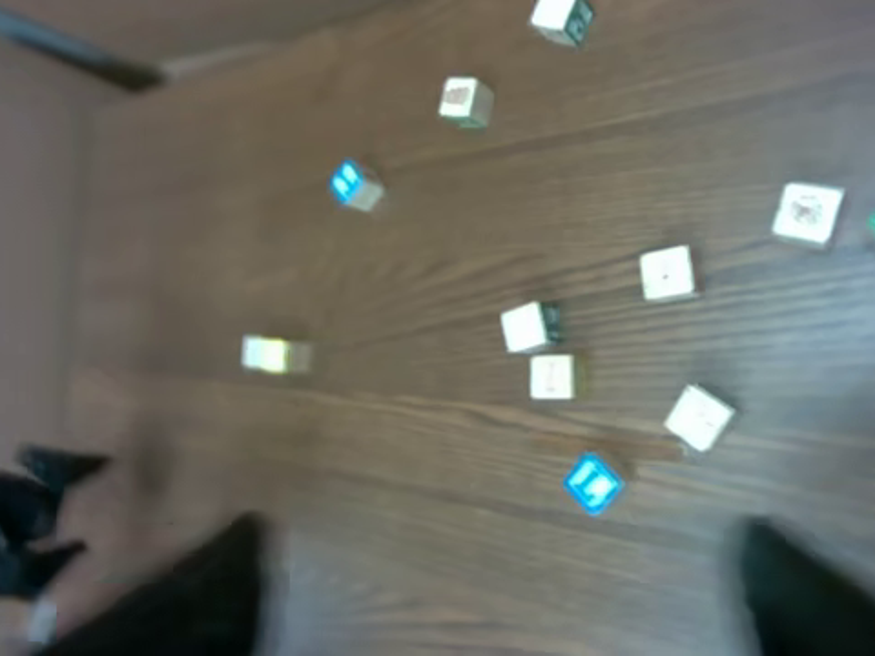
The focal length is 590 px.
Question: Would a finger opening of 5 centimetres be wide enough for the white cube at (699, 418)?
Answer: yep

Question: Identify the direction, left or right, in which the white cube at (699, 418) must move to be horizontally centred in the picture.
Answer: left

